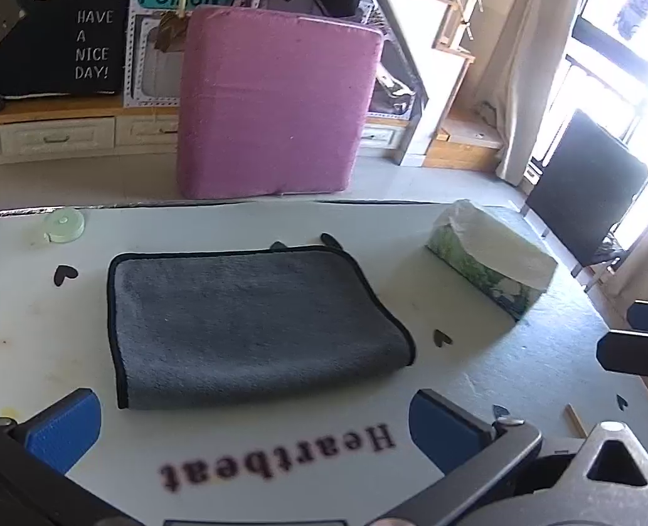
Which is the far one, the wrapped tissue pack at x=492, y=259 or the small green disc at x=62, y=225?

the wrapped tissue pack

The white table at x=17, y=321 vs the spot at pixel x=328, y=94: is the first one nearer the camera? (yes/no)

yes

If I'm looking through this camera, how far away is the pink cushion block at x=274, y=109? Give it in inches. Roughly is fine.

65 inches

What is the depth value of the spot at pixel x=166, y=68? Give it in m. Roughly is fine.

1.60 metres

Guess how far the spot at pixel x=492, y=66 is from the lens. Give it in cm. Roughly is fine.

269 centimetres

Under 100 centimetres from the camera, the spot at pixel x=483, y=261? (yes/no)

yes

